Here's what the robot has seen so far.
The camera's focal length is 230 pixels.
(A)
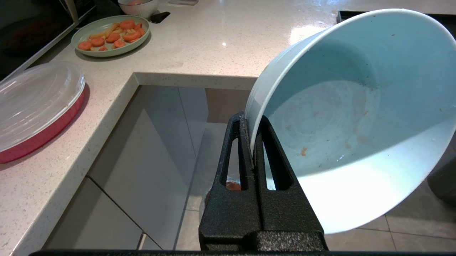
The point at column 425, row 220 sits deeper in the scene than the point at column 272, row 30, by 17 inches.
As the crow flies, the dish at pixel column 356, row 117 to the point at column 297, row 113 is 2 inches.
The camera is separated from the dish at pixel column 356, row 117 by 8 inches.
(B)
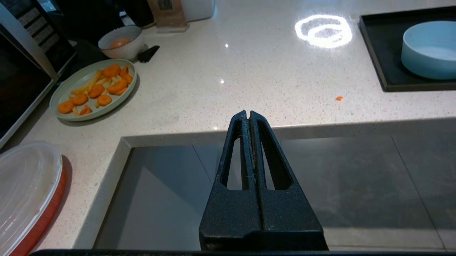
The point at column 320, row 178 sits 45 inches from the camera.
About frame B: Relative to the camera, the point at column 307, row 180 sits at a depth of 46 inches.
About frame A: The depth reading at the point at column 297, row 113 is 8 inches.
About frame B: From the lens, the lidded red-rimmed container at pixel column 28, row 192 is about 13 inches away.
